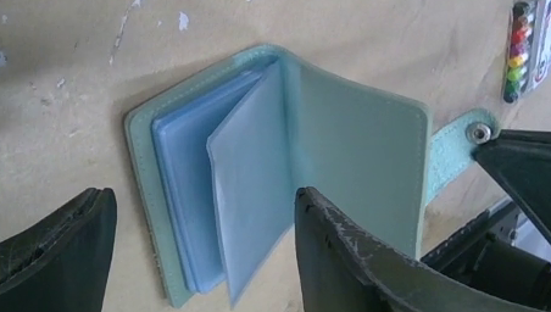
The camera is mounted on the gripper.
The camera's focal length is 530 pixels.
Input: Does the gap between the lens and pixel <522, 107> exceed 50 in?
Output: no
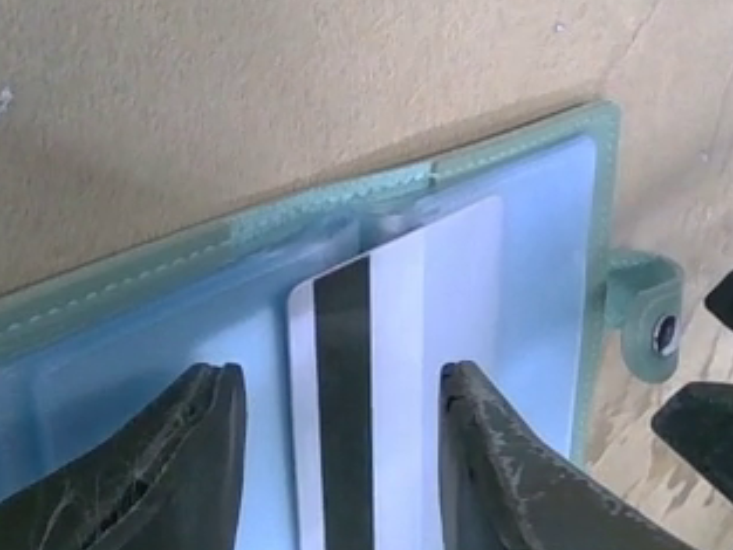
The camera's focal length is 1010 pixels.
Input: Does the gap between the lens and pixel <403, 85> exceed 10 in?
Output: no
